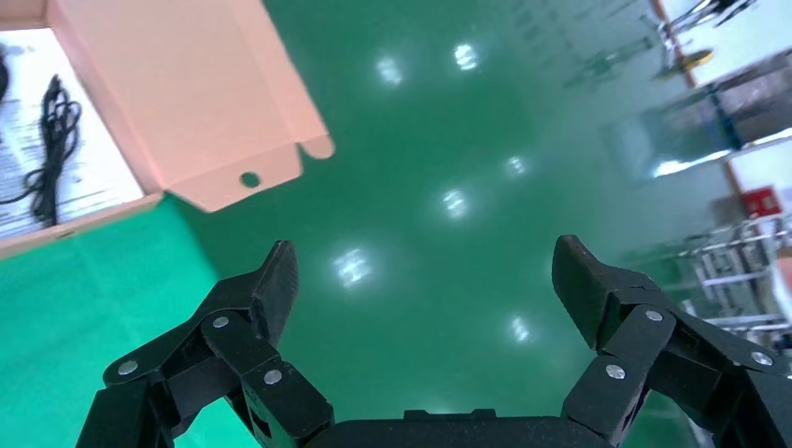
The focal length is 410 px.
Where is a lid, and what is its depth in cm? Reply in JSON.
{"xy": [187, 93], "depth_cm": 46.9}
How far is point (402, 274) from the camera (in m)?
0.705
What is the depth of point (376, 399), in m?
0.608
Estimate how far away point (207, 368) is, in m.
0.097
